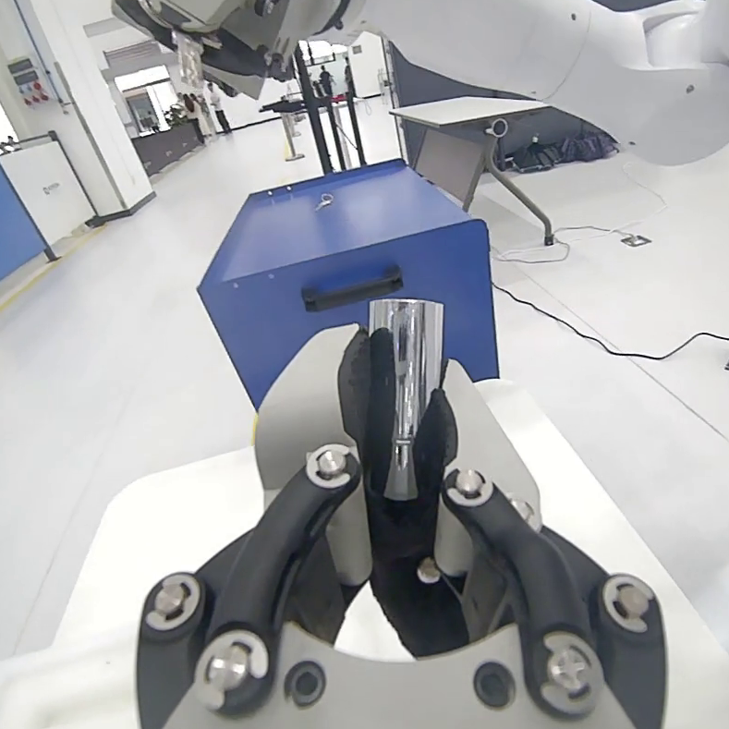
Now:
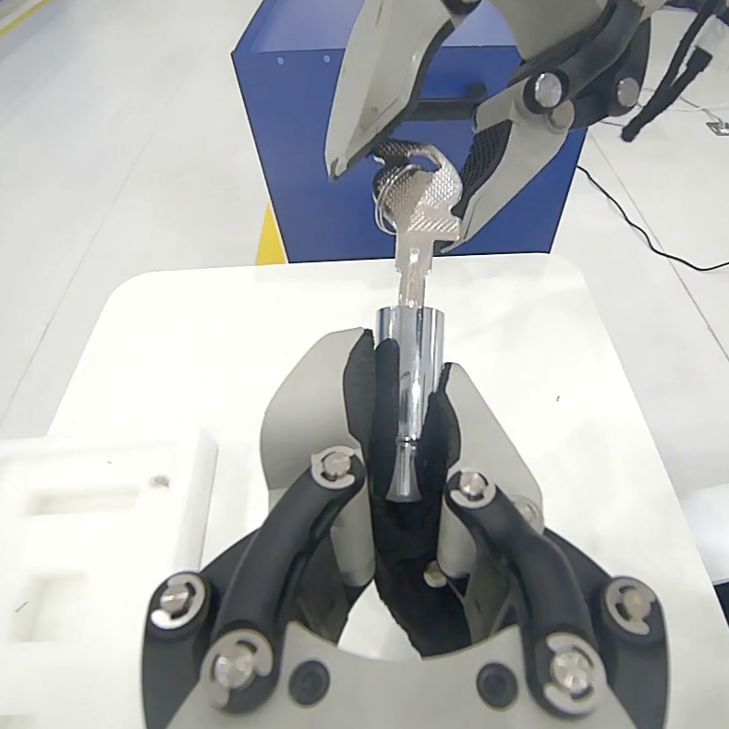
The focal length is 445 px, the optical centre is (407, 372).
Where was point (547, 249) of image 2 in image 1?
[496, 374]
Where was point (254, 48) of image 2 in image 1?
[216, 280]
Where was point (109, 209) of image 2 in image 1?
[111, 433]
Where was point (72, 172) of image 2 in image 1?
[76, 407]
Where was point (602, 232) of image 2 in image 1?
[559, 349]
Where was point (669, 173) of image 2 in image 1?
[603, 287]
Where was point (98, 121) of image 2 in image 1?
[98, 359]
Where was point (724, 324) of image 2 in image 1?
[701, 401]
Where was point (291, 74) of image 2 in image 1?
[246, 292]
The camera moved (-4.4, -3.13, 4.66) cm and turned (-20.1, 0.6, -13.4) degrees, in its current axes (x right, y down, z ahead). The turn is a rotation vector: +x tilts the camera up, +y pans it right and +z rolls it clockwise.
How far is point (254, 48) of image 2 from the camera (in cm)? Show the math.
Match in image 1: (216, 280)
Lens distortion: too large to triangulate
Depth ≈ 46.7 cm
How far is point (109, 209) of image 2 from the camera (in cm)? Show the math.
Match in image 1: (111, 433)
Lens distortion: too large to triangulate
Depth ≈ 163.7 cm
